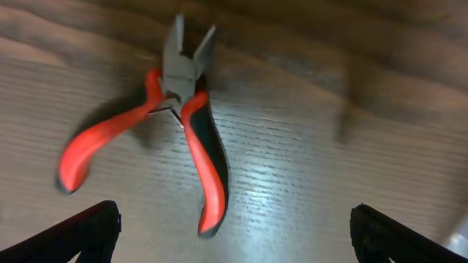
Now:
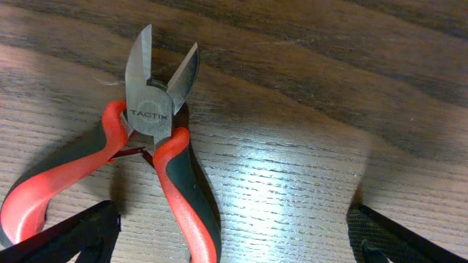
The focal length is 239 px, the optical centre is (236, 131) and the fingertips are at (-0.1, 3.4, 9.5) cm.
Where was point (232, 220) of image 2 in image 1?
[237, 173]
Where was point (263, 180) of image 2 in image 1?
[262, 137]
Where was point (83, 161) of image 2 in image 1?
[127, 116]
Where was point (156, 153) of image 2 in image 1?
[183, 107]
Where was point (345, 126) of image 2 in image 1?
[323, 91]
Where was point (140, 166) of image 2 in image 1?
[167, 127]
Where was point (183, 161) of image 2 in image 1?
[202, 116]
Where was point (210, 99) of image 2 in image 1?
[221, 70]
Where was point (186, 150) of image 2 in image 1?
[205, 108]
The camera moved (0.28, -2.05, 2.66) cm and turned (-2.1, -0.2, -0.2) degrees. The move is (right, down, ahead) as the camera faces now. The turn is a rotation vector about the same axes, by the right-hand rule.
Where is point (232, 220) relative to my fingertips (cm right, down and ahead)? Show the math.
Same point in image 1: (237, 173)
Lens distortion: small
Without the rotation = (237, 173) rotated by (2.1, 0.2, 0.2) degrees = (238, 164)
Shift in y = 164 - 220 = -56 px
Pixels from centre = 164 - 131 = 33 px
Depth = (focal length · move down - pixels from centre · move ahead) / shift = (239 · (-2.05) - 33 · 2.66) / (-56) = (-489.95 - 87.78) / (-56) = -577.73 / (-56) = 10.3 cm
Right of the camera = (x - centre x) · depth / focal length = (232 - 236) · 10.3 / 239 = -0.2 cm
Down from the camera = (y - centre y) · depth / focal length = (220 - 131) · 10.3 / 239 = 3.8 cm
From the fingertips = (right, down, depth) - fingertips = (-0.2, 3.8, 10.3) - (-0.1, 3.4, 9.5) = (-0.1, 0.4, 0.8) cm
If I closed now, would that point be between the fingertips? yes
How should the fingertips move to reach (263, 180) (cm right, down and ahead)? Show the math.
Same point in image 1: (262, 137)
Lens distortion: small
Without the rotation = (262, 137) rotated by (2.1, 0.2, 0.2) degrees = (263, 128)
Shift in y = 128 - 180 = -52 px
Pixels from centre = 128 - 131 = -3 px
Depth = (focal length · move down - pixels from centre · move ahead) / shift = (239 · (-2.05) - (-3) · 2.66) / (-52) = (-489.95 - (-7.98)) / (-52) = -481.97 / (-52) = 9.3 cm
Right of the camera = (x - centre x) · depth / focal length = (263 - 236) · 9.3 / 239 = 1.1 cm
Down from the camera = (y - centre y) · depth / focal length = (180 - 131) · 9.3 / 239 = 1.9 cm
From the fingertips = (right, down, depth) - fingertips = (1.1, 1.9, 9.3) - (-0.1, 3.4, 9.5) = (1.2, -1.5, -0.2) cm
If I closed now, would that point be between the fingertips? maybe
